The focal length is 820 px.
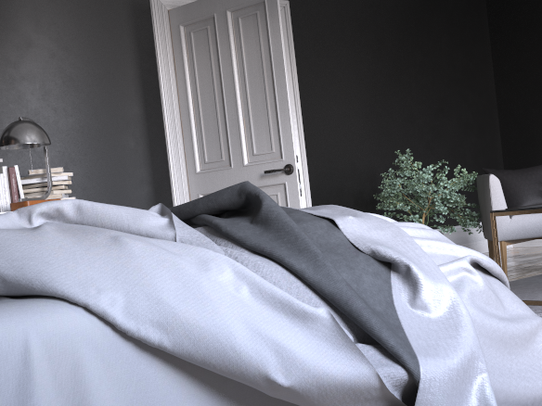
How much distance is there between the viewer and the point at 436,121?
8.39 metres

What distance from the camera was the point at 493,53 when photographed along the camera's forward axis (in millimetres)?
8980

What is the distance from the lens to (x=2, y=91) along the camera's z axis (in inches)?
225

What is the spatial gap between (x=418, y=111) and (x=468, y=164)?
89 cm

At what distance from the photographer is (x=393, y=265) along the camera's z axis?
2.32 m

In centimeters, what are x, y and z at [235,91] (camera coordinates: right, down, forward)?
(-27, -84, 619)

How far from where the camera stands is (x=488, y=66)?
896cm

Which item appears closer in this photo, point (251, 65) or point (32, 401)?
point (32, 401)

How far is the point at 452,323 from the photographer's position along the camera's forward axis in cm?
219

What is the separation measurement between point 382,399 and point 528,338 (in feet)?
2.02

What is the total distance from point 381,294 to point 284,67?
3893 millimetres

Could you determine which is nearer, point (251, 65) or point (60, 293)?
point (60, 293)

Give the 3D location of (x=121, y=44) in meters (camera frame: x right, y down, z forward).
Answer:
(-1.14, -1.21, 6.30)

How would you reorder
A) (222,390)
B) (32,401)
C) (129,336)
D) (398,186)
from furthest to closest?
(398,186) > (222,390) > (129,336) > (32,401)

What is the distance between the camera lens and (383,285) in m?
2.25

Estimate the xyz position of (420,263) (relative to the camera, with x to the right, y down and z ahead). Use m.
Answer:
(0.42, 0.17, 2.31)

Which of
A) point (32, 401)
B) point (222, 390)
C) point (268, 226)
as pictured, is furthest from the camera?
point (268, 226)

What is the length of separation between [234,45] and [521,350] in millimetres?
4251

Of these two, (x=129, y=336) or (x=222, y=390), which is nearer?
(x=129, y=336)

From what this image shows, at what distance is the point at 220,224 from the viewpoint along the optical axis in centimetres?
237

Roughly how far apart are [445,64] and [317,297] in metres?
6.83

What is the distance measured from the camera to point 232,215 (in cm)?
256

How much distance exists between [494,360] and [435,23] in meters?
6.69
